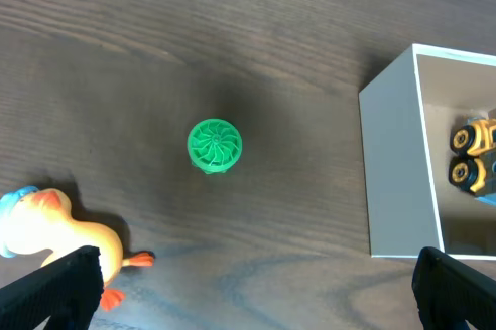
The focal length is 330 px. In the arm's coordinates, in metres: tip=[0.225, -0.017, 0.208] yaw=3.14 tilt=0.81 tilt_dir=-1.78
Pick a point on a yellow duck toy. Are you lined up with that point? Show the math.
Yellow duck toy: pixel (32, 225)
Where the gripper would land if it went straight down: (201, 261)
Offset right in the image ≈ -0.129 m
Offset up in the image ≈ 0.023 m
Image right, in the arm's axes = (cos(yaw), sin(yaw)) = (cos(3.14), sin(3.14)) = (-1.000, 0.002)
Image up, in the arm's axes = (-sin(yaw), cos(yaw)) = (-0.002, -1.000)
Move = offset right × image right + offset up × image up = -0.129 × (-1.000, 0.002) + 0.023 × (-0.002, -1.000) = (0.129, -0.023) m
Goal = tip + move = (0.225, -0.017) + (0.129, -0.023) = (0.354, -0.040) m
Length of the move = √(0.129² + (-0.023)²) = 0.131 m
Lined up (within 0.02 m)? 0.131 ≥ 0.02, so no
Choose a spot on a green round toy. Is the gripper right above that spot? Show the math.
Green round toy: pixel (214, 137)
Where the gripper would land if it went straight down: (201, 261)
Offset right in the image ≈ 0.004 m
Offset up in the image ≈ 0.110 m
Image right, in the arm's axes = (cos(yaw), sin(yaw)) = (cos(3.14), sin(3.14)) = (-1.000, 0.002)
Image up, in the arm's axes = (-sin(yaw), cos(yaw)) = (-0.002, -1.000)
Move = offset right × image right + offset up × image up = 0.004 × (-1.000, 0.002) + 0.110 × (-0.002, -1.000) = (-0.004, -0.110) m
Goal = tip + move = (0.225, -0.017) + (-0.004, -0.110) = (0.221, -0.127) m
Length of the move = √((-0.004)² + (-0.110)²) = 0.110 m
Lined up (within 0.02 m)? 0.110 ≥ 0.02, so no
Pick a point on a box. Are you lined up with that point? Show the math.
Box: pixel (443, 85)
Where the gripper would land if it went straight down: (201, 261)
Offset right in the image ≈ 0.241 m
Offset up in the image ≈ 0.180 m
Image right, in the arm's axes = (cos(yaw), sin(yaw)) = (cos(3.14), sin(3.14)) = (-1.000, 0.002)
Image up, in the arm's axes = (-sin(yaw), cos(yaw)) = (-0.002, -1.000)
Move = offset right × image right + offset up × image up = 0.241 × (-1.000, 0.002) + 0.180 × (-0.002, -1.000) = (-0.241, -0.180) m
Goal = tip + move = (0.225, -0.017) + (-0.241, -0.180) = (-0.016, -0.197) m
Length of the move = √((-0.241)² + (-0.180)²) = 0.301 m
Lined up (within 0.02 m)? 0.301 ≥ 0.02, so no
